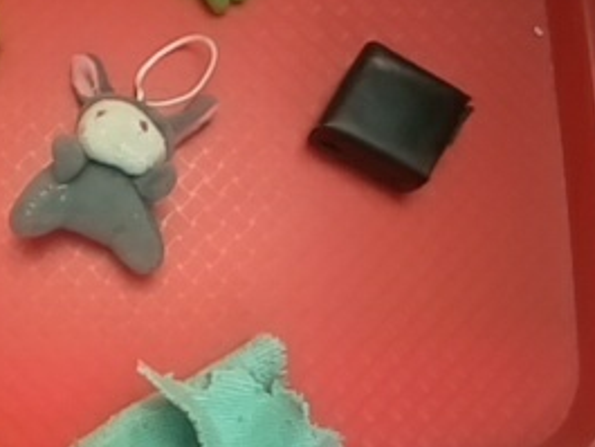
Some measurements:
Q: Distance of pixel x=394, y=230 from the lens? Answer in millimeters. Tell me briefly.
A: The depth of pixel x=394, y=230 is 322 mm.
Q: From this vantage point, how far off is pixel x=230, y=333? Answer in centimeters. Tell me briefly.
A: Pixel x=230, y=333 appears at a camera distance of 29.6 cm.
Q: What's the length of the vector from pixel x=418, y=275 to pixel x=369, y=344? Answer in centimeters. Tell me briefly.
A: Pixel x=418, y=275 and pixel x=369, y=344 are 3.6 cm apart.
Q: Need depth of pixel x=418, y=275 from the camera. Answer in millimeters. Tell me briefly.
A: The estimated depth of pixel x=418, y=275 from the camera is 321 mm.
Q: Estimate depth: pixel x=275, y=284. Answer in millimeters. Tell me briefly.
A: Along the camera's viewing axis, pixel x=275, y=284 is 305 mm out.
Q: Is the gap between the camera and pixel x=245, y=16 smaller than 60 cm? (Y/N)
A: Y
